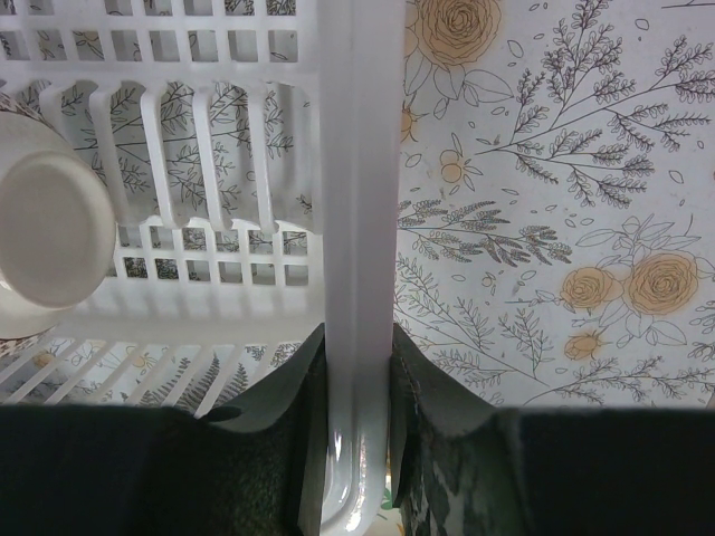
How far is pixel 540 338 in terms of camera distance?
0.27 metres

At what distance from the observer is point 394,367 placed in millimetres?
113

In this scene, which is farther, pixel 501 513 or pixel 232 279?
pixel 232 279

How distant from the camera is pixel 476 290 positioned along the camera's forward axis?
26.0cm

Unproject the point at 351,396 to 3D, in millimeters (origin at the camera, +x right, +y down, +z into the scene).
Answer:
(-3, 33, 116)

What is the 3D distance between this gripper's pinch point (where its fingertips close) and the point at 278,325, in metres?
0.14

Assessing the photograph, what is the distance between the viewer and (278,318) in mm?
278

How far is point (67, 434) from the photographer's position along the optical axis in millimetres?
33

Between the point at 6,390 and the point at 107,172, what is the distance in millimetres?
196

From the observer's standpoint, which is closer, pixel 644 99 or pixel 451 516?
pixel 451 516

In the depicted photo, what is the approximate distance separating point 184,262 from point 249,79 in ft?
0.36

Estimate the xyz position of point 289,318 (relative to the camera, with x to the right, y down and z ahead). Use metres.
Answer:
(-0.045, 0.029, 0.277)

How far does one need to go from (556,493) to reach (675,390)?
308 millimetres

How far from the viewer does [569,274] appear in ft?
0.82

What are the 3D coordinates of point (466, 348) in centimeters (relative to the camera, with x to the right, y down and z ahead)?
(6.6, 4.8, 27.5)

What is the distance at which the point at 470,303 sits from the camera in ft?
0.86

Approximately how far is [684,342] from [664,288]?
0.04m

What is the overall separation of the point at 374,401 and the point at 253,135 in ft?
0.55

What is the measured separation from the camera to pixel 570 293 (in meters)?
0.26

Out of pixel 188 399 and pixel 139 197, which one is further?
pixel 188 399

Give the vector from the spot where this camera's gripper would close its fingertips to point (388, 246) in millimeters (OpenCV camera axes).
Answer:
(7, -25, -47)

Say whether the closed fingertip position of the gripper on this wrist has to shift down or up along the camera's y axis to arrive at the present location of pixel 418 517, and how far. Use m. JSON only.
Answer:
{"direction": "down", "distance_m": 0.025}

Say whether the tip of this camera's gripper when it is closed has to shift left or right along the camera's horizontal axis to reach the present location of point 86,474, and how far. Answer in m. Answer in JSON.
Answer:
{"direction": "left", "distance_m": 0.019}

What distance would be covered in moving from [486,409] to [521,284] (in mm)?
189

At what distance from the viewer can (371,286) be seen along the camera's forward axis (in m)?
0.10

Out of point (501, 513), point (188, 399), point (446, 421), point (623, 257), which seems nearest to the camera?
point (501, 513)

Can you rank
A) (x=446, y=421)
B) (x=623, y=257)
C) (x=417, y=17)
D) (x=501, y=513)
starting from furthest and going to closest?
1. (x=623, y=257)
2. (x=417, y=17)
3. (x=446, y=421)
4. (x=501, y=513)
